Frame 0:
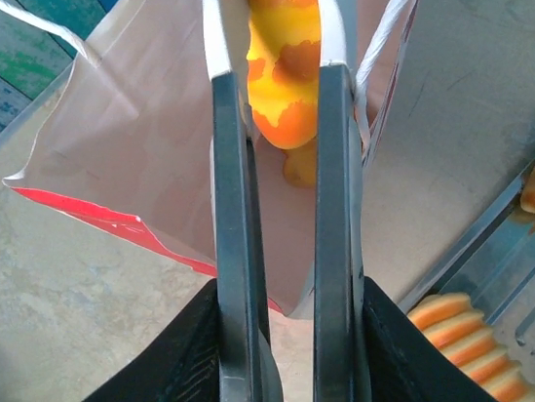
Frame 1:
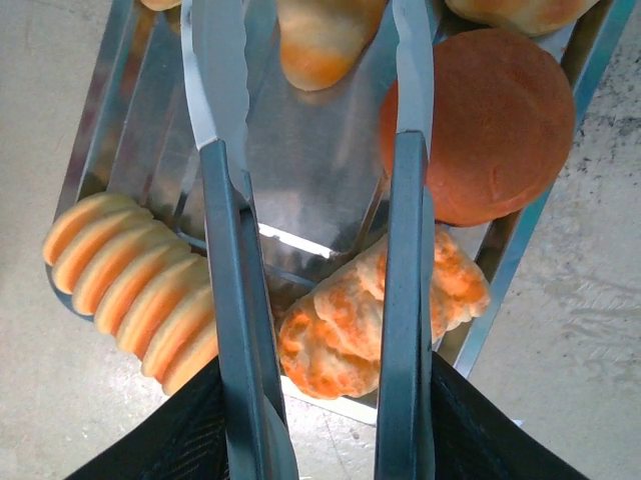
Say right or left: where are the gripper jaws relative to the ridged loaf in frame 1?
right
